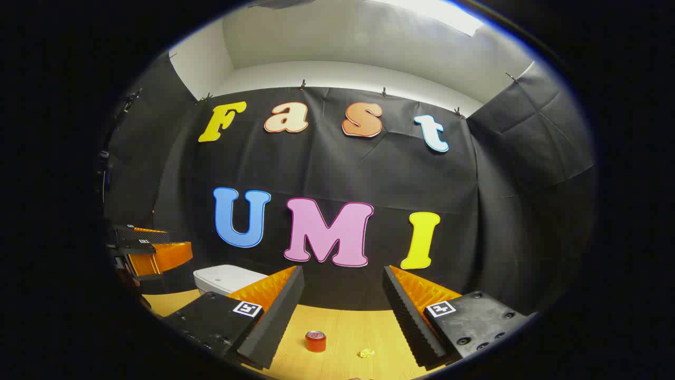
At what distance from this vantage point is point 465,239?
0.69m

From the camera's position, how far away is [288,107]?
2.536 ft

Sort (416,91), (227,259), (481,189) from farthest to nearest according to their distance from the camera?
(416,91) > (481,189) > (227,259)

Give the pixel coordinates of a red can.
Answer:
[316, 340]

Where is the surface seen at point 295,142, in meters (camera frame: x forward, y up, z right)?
(0.734, 0.273, -0.206)

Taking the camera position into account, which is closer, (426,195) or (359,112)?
(426,195)

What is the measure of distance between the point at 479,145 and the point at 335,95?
1.00 metres

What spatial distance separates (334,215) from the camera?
0.68m

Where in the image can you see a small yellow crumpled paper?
[366,352]

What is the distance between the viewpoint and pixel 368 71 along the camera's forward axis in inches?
43.69

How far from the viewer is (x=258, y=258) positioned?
0.65m

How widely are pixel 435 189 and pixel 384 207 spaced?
11.33 inches

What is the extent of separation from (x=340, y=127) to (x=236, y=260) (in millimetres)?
900

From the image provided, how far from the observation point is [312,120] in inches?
30.17

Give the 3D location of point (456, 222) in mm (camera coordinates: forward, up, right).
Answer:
(696, -164, 593)

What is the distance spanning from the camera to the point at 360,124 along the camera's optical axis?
76.8cm

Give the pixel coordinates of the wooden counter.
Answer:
[342, 330]

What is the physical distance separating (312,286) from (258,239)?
13.23 inches

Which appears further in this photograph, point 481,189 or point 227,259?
point 481,189

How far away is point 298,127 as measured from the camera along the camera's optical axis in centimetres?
75.3
